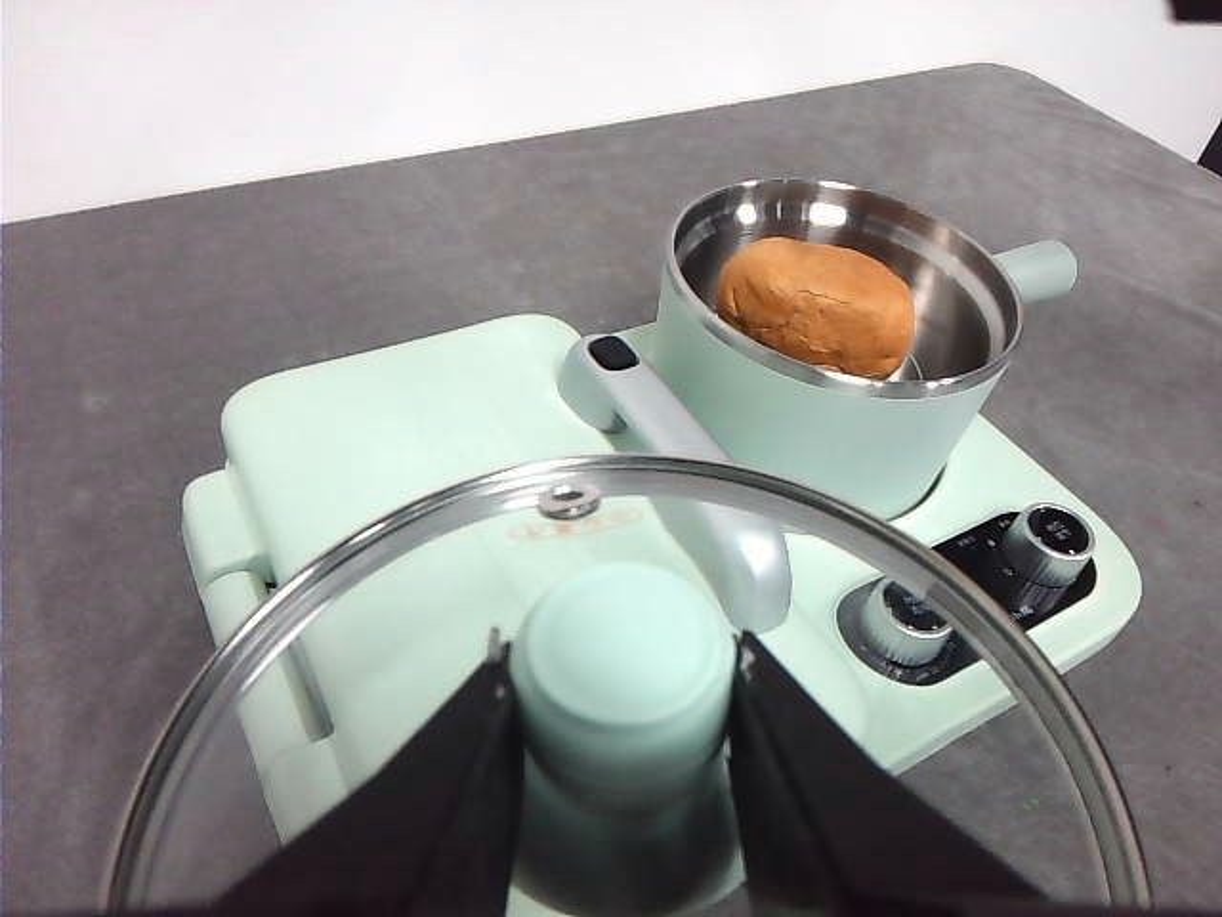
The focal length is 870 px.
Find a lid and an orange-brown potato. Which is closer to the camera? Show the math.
Lid: pixel (573, 501), depth ≈ 19.8 cm
Orange-brown potato: pixel (818, 302), depth ≈ 39.0 cm
Depths: 19.8 < 39.0
Answer: lid
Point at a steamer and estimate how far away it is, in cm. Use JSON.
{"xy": [802, 432], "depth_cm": 34.9}
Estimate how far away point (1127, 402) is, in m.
0.573
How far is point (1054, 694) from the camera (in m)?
0.153
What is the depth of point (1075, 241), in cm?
71.3
